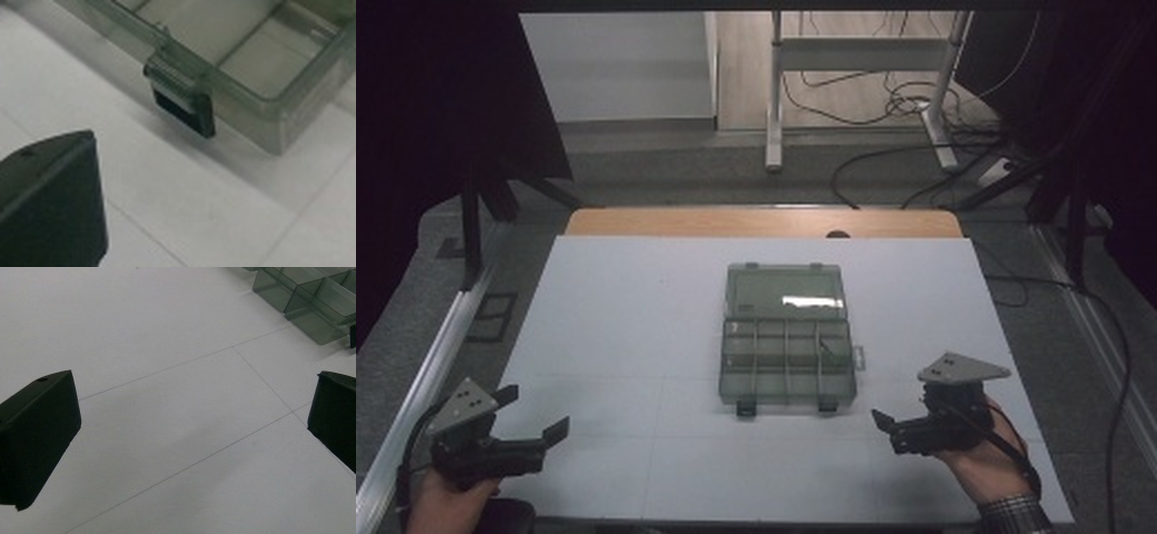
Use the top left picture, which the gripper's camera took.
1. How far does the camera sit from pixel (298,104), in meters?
0.168
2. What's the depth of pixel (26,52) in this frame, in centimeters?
24.7
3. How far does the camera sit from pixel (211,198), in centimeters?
19.7
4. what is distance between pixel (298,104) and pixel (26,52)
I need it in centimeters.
12.9
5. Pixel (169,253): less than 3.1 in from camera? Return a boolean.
false
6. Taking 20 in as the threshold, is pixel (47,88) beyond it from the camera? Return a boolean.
false
